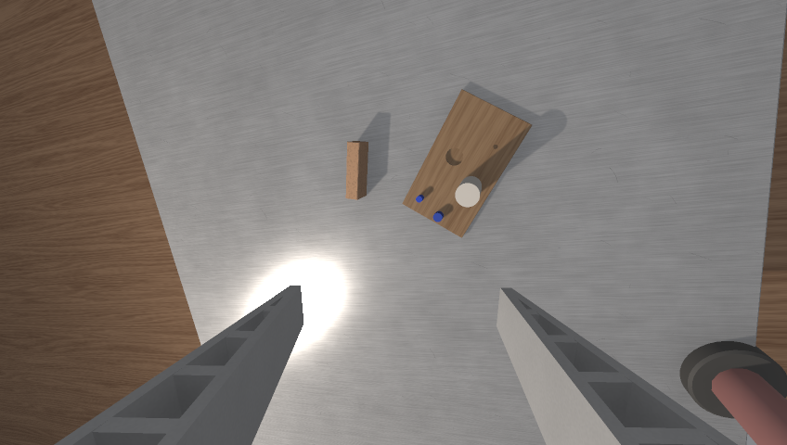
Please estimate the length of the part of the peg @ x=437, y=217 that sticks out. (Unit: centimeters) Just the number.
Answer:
1.1
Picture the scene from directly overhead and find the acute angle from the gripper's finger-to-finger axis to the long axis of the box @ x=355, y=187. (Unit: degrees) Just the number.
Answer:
86
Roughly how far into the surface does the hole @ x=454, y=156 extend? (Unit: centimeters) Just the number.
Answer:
0.5
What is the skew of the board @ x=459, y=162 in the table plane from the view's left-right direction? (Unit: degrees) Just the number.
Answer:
63
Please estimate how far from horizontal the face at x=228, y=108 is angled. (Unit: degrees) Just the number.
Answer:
0
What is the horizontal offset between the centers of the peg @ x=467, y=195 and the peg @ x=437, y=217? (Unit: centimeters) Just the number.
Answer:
5.5
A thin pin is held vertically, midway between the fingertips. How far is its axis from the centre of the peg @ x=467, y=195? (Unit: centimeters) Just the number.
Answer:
1.3
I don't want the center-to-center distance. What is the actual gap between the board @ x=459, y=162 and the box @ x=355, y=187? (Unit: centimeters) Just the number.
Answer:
5.4
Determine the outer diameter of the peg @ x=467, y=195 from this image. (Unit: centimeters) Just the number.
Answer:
2.6
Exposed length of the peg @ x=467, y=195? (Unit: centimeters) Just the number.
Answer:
6.1
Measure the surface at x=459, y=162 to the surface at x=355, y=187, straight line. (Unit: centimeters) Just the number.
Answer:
13.5
